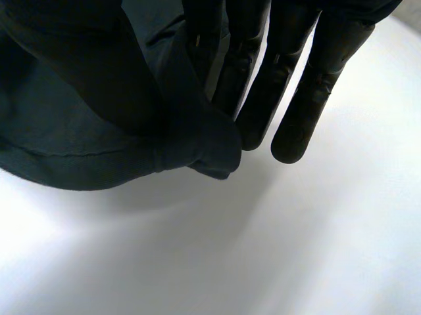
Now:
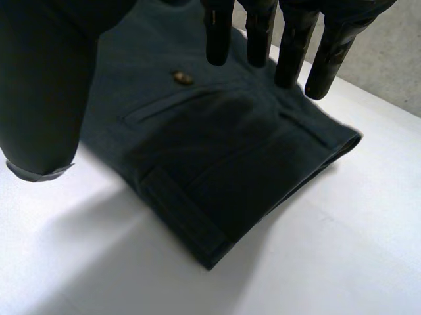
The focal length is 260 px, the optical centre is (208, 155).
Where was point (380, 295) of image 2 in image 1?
[330, 293]
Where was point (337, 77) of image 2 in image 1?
[417, 33]
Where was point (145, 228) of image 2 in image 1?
[125, 197]
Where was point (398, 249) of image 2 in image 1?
[377, 254]
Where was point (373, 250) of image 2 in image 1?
[346, 251]
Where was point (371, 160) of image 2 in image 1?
[402, 152]
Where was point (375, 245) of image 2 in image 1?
[353, 246]
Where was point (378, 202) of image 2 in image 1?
[382, 202]
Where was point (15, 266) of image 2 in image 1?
[18, 214]
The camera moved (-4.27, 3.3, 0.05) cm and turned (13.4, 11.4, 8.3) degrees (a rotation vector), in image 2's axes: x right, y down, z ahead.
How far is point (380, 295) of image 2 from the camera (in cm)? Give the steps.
Match in image 1: (330, 293)
Lens distortion: small
Without the rotation = (330, 293) rotated by (-13.4, -11.4, -8.3) degrees = (309, 349)
Shift in x = 309 - 380 = -71 px
Pixels from centre = 309 - 208 = 101 px
Depth = (focal length * move right - pixels from centre * move ahead) / shift = (260 * (-4.27) - 101 * 0.05) / (-71) = (-1110.2 - 5.05) / (-71) = -1115.25 / (-71) = 15.7 cm
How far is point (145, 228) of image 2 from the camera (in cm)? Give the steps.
Match in image 1: (125, 197)
Lens distortion: small
Without the rotation = (125, 197) rotated by (-13.4, -11.4, -8.3) degrees = (67, 289)
Shift in x = 67 - 145 = -78 px
Pixels from centre = 67 - 208 = -141 px
Depth = (focal length * move right - pixels from centre * move ahead) / shift = (260 * (-4.27) - (-141) * 0.05) / (-78) = (-1110.2 - (-7.05)) / (-78) = -1103.15 / (-78) = 14.1 cm
